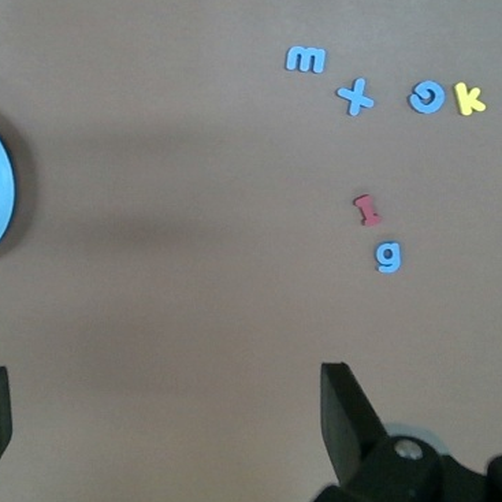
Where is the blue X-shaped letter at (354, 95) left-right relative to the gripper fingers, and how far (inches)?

right 7 inches

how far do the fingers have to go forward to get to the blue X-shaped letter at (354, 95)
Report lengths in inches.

15 inches

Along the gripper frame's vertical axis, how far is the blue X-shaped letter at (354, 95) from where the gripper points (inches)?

up 4 inches

